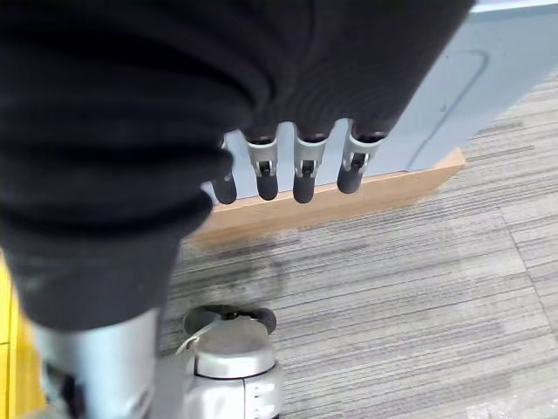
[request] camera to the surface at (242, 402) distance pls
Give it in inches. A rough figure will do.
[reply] 9 in
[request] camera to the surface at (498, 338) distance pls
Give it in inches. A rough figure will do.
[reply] 19 in
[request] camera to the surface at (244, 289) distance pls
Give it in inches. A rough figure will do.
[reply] 22 in
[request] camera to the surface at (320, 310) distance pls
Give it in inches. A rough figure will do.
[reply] 21 in
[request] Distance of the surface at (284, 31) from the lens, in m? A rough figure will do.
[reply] 0.06 m
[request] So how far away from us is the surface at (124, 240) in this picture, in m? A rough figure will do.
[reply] 0.06 m
